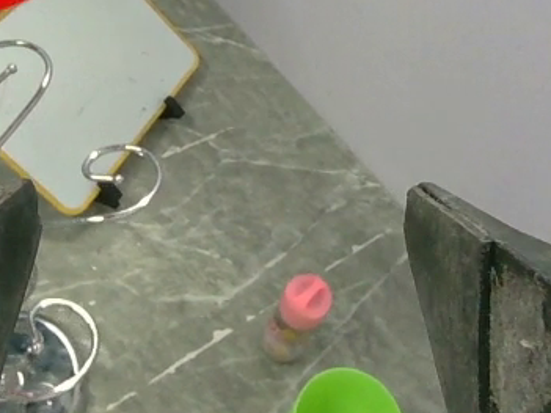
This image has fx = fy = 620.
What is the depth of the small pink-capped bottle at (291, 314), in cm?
54.8
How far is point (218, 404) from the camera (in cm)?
59.3
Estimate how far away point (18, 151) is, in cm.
64.3
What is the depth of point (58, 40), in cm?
71.5
